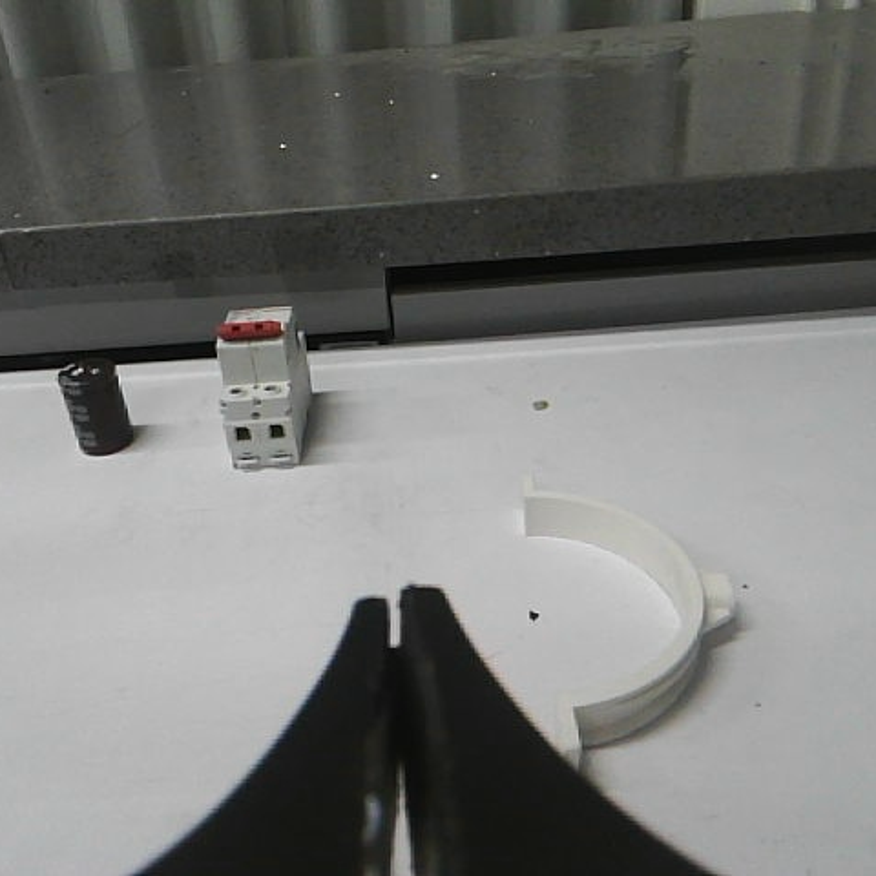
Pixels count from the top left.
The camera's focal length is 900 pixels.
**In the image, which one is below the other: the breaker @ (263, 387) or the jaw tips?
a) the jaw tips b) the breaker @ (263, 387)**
a

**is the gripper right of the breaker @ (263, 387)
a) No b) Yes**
b

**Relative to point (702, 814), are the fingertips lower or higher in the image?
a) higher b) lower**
a

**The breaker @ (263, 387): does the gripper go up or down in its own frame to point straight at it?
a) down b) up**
a

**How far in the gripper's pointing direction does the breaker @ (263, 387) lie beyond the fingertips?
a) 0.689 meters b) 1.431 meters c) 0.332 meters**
c

